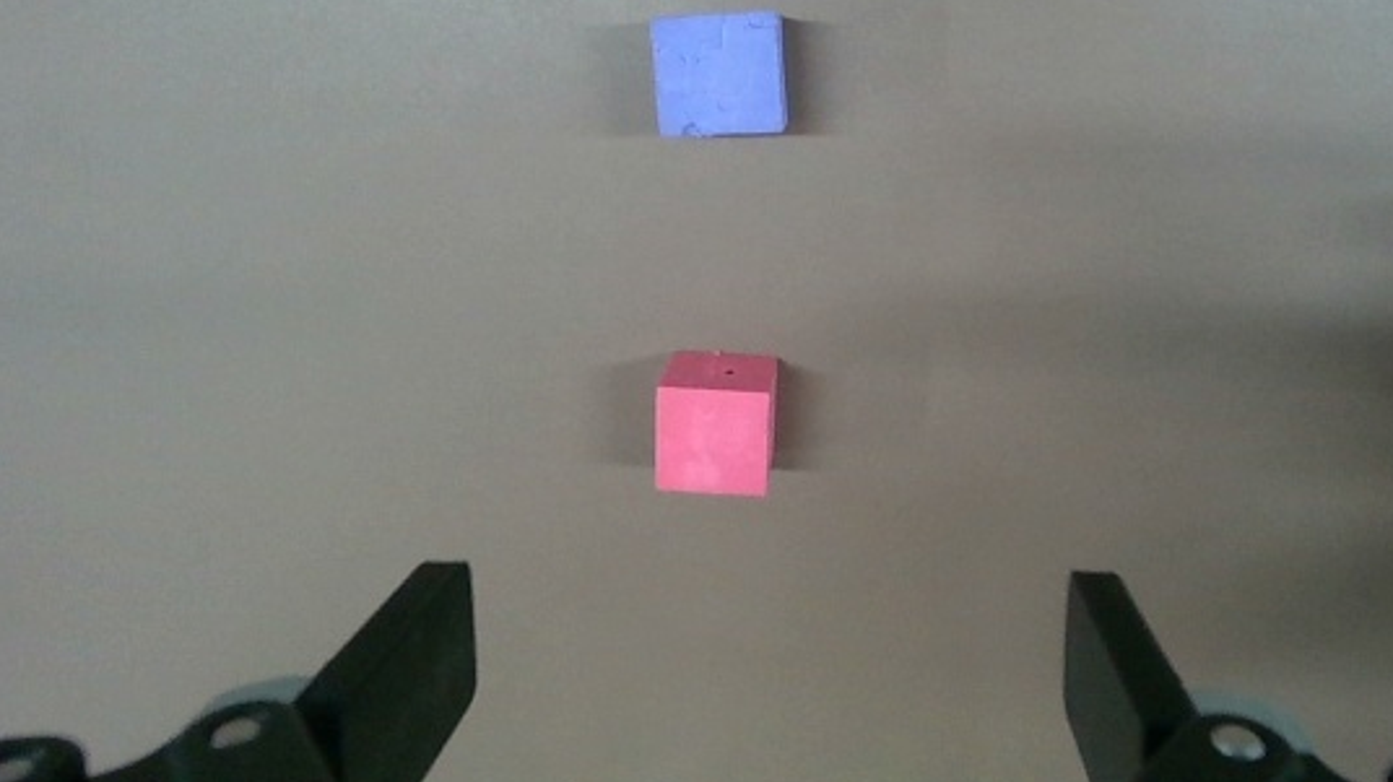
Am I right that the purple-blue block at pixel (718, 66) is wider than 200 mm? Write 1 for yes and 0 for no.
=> 0
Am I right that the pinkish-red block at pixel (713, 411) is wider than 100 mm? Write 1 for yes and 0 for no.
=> 0
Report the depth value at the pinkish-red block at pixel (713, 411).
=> 52.7 cm.
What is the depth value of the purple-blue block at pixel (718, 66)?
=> 49.2 cm.
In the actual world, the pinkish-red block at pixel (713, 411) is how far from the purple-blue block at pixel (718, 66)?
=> 17.8 cm.
